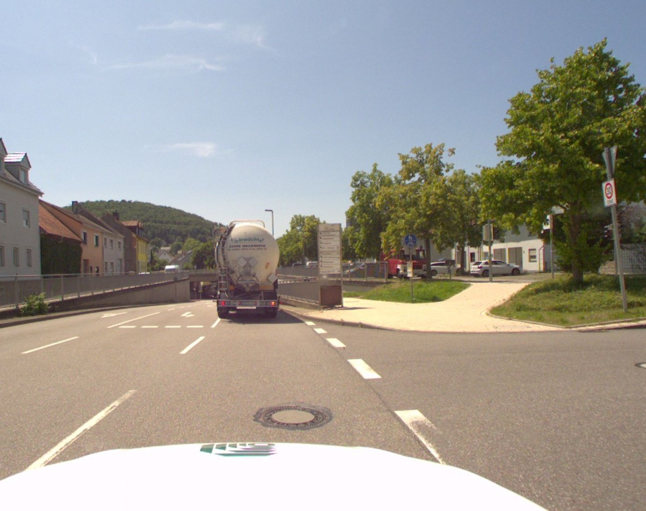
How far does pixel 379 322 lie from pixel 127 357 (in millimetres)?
8295

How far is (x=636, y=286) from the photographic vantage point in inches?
585

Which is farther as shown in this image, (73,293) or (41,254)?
(41,254)

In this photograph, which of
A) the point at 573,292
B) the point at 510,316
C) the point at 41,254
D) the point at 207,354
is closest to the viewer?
the point at 207,354

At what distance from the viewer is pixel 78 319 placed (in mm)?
17585

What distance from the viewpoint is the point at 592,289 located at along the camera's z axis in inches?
590

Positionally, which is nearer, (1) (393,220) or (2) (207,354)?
(2) (207,354)

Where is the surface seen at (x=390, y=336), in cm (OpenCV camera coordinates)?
(146, 191, 1128)

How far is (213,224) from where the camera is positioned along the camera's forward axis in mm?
16682

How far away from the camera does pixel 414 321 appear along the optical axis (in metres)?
14.4

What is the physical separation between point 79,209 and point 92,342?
184 feet

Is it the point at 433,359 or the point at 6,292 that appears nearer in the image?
the point at 433,359

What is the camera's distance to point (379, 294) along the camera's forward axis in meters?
27.1

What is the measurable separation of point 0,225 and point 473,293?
27346 millimetres

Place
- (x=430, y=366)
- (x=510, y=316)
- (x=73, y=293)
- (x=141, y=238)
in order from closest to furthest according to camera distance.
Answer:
(x=430, y=366), (x=510, y=316), (x=73, y=293), (x=141, y=238)

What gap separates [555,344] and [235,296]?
34.7 feet

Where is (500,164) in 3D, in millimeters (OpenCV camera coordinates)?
(6433, -3354, 19209)

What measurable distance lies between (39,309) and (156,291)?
1220 inches

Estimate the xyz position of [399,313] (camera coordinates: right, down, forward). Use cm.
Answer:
(244, 199, 1649)

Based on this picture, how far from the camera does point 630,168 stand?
619 inches

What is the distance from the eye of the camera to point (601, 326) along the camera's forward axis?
11.6m

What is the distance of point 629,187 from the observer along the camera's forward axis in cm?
1664

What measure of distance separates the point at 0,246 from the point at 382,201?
24.9 metres
